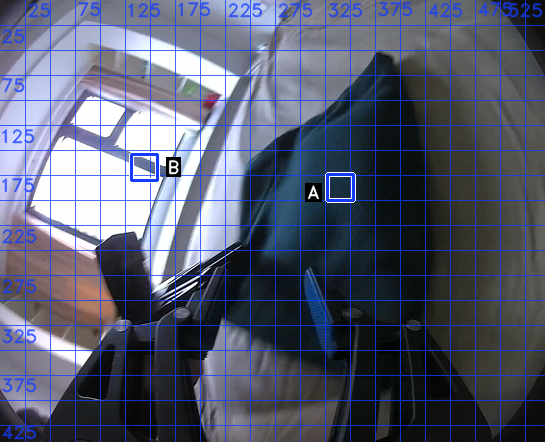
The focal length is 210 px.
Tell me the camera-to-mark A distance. Approximately 190mm
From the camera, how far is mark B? Approximately 2203mm
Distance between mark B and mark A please Approximately 2639mm
